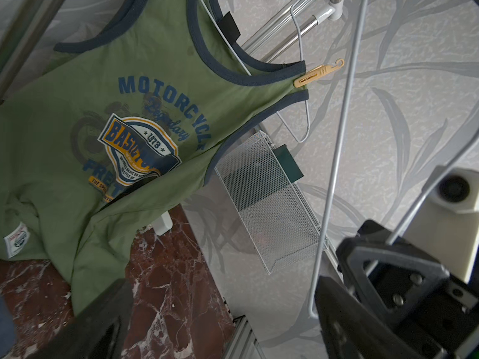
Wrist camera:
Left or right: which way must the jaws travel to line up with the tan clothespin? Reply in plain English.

Right.

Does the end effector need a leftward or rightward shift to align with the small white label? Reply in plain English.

The answer is left.

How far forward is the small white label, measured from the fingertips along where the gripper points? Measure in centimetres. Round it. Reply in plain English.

Around 18 cm forward.

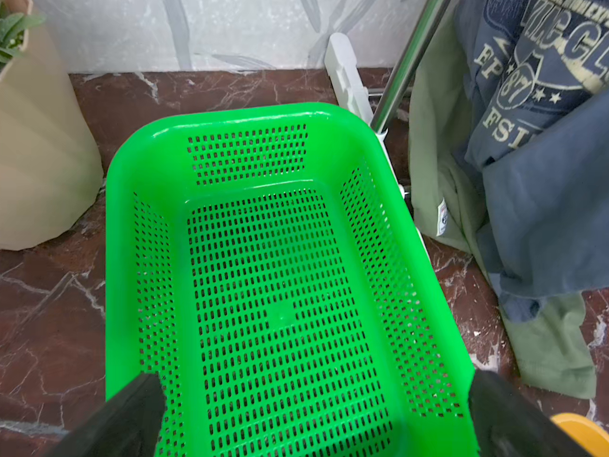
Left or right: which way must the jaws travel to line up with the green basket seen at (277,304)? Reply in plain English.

Left.

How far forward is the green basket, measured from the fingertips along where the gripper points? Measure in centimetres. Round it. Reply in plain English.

Around 20 cm forward.

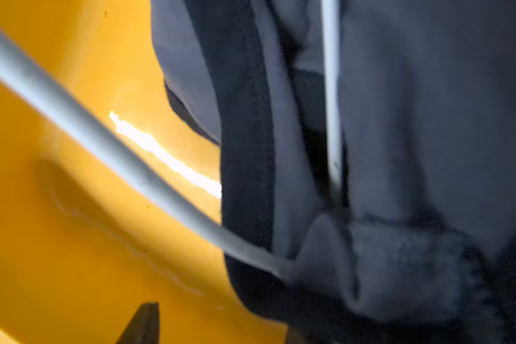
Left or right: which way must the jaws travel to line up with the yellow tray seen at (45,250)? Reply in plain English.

Left.

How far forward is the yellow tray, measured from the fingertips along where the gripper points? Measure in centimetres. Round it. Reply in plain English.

Around 5 cm forward.

